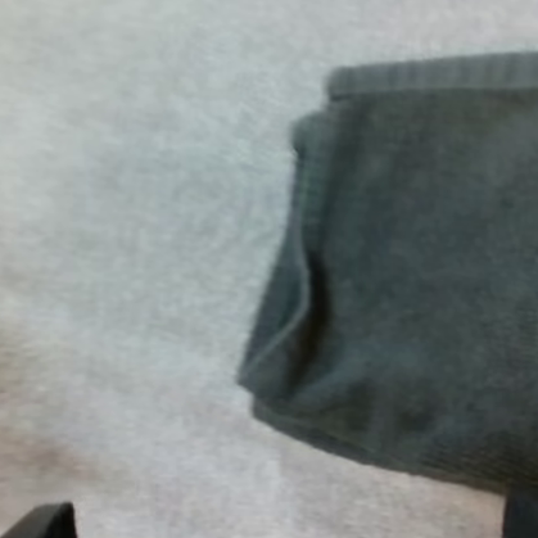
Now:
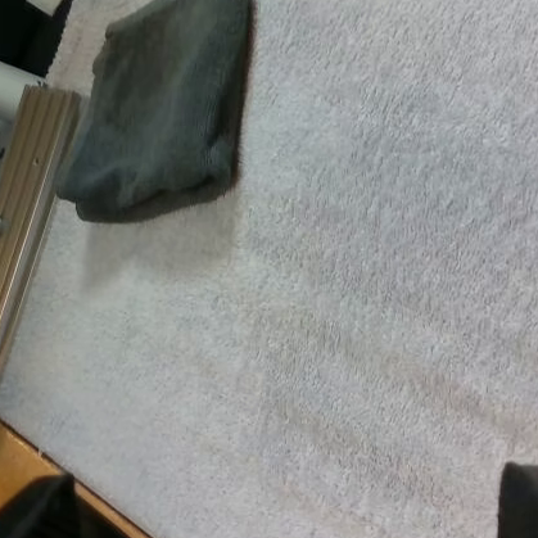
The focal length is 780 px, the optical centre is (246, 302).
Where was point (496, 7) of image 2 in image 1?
[229, 22]
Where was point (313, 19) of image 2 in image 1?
[52, 36]
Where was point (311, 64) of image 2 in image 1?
[54, 83]
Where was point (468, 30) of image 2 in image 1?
[204, 46]
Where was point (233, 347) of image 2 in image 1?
out of view
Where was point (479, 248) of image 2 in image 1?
[236, 266]
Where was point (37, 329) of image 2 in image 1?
out of view
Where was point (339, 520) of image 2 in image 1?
out of view
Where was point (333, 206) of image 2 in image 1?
[90, 231]
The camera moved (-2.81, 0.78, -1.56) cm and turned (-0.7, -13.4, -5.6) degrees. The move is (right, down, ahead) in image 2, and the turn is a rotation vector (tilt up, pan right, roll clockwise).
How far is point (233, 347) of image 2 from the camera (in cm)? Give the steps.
Match in image 1: out of view, so can't triangulate
Estimated depth ≈ 46.5 cm
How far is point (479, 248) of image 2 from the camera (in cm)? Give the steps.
Match in image 1: (236, 266)
Lens distortion: small
Without the rotation = (236, 266) rotated by (0.7, 13.4, 5.6) degrees = (425, 264)
Parallax in x = 425 − 479 = -54 px
Pixels from centre = 425 − 246 = 179 px
Depth = (focal length × move right − pixels from centre × move ahead) / parallax = (780 × (-2.81) − 179 × (-1.56)) / (-54) = (-2191.8 − (-279.24)) / (-54) = -1912.56 / (-54) = 35.4 cm
